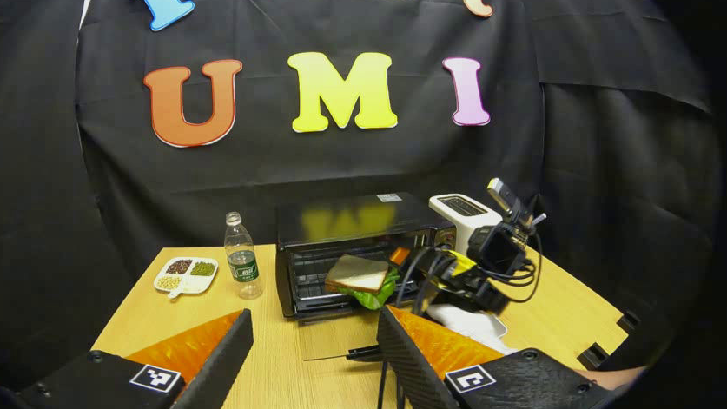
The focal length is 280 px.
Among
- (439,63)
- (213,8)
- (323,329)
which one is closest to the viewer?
(323,329)

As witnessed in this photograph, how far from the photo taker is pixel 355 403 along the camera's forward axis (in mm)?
306

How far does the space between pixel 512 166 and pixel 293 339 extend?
103.7 centimetres

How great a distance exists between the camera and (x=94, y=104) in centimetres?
50.1

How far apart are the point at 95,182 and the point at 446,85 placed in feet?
4.085

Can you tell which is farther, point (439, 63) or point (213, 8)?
point (439, 63)

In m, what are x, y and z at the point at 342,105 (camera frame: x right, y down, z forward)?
(-0.057, -0.347, 0.807)

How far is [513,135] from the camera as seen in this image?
98.2cm

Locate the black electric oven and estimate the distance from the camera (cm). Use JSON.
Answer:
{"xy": [367, 224], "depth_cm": 49.7}

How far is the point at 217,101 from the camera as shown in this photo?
0.679m

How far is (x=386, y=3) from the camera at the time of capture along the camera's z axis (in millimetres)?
738

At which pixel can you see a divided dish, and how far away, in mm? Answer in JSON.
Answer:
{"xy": [186, 275], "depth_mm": 555}

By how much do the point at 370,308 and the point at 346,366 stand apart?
14.4 cm

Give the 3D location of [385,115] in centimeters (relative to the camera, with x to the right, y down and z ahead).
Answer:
(7.8, -32.7, 85.7)

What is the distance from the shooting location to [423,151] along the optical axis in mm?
904

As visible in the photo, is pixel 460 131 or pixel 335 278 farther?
pixel 460 131

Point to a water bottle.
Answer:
(241, 258)

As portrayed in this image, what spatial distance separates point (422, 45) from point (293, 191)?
2.401ft

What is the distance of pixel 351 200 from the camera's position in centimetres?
62.5

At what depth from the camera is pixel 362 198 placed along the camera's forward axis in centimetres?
63.8
